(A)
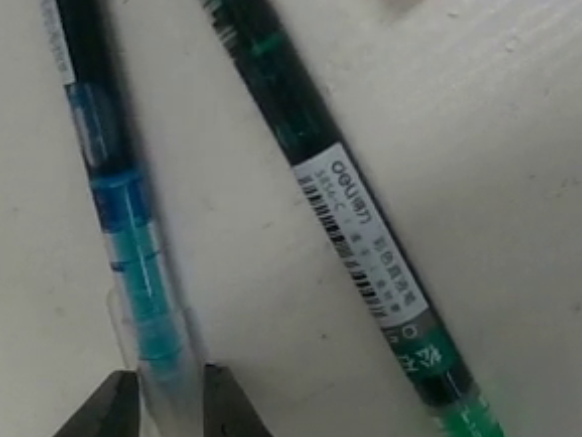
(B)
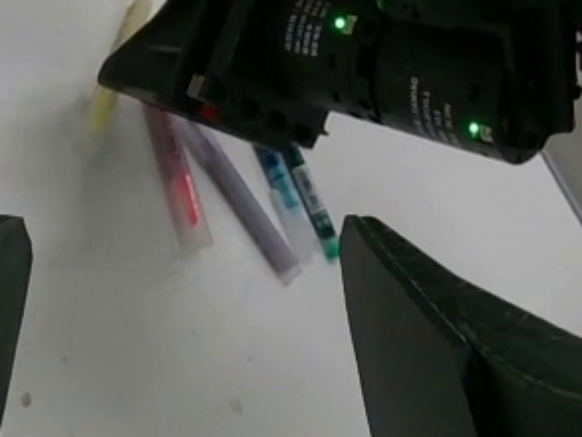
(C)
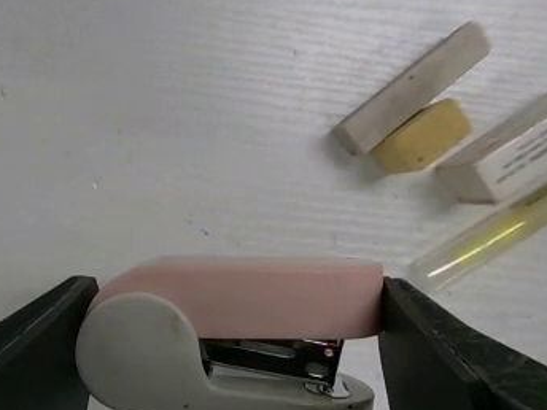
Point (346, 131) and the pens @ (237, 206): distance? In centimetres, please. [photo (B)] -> 13.8 cm
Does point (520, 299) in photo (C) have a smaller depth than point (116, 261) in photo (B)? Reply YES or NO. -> YES
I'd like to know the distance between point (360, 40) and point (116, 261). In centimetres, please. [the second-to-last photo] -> 15.8 cm
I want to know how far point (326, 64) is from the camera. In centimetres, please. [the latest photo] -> 21.3 cm
